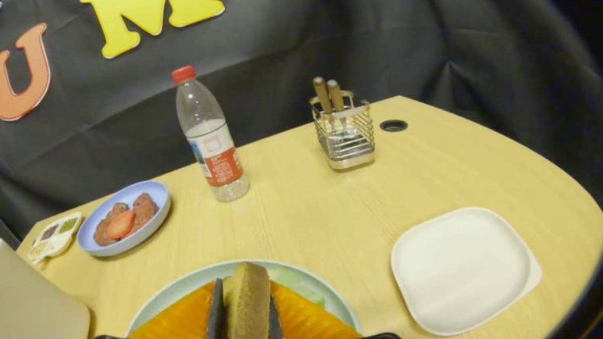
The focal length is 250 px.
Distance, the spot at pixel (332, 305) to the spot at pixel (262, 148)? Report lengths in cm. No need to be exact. 45 cm
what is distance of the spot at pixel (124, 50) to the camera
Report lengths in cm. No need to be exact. 46 cm
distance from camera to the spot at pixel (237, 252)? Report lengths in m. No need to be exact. 0.27 m
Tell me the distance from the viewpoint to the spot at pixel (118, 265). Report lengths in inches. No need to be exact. 10 in
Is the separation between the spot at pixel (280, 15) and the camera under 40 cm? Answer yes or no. no
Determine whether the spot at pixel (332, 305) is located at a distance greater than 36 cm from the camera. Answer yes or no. no
